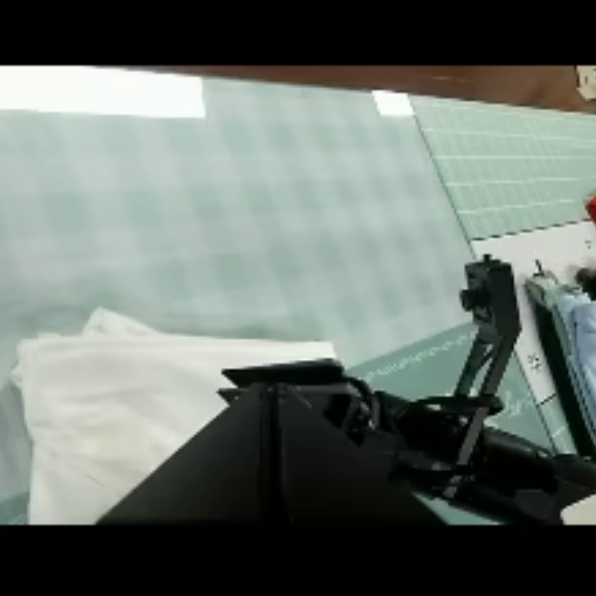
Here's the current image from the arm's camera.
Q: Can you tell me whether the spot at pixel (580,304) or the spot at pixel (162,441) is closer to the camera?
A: The spot at pixel (162,441), it seems.
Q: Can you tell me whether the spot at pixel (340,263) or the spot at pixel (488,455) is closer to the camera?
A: The spot at pixel (488,455), it seems.
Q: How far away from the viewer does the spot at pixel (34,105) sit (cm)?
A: About 57.4 cm.
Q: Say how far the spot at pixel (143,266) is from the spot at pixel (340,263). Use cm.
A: Around 26.4 cm, point to point.
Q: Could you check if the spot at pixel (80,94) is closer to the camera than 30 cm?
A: no
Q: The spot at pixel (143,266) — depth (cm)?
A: 59.2 cm from the camera.
